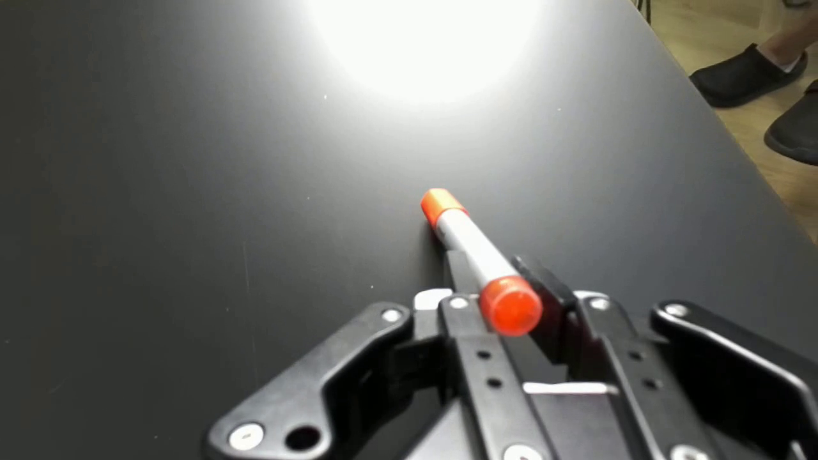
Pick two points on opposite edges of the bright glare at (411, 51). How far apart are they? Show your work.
Real span ≈ 12.9 cm
Edges: (333, 51), (519, 51)
Apparent span = 519 - 333 = 186 px
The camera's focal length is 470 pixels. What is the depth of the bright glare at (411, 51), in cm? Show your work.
Depth = focal length * real span / apparent span = 470 * 12.9 / 186 = 32.6 cm
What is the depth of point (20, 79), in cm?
34.2
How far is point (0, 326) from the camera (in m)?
0.268
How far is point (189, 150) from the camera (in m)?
0.306
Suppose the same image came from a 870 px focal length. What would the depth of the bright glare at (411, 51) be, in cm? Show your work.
Depth = focal length * real span / apparent span = 870 * 12.9 / 186 = 60.3 cm
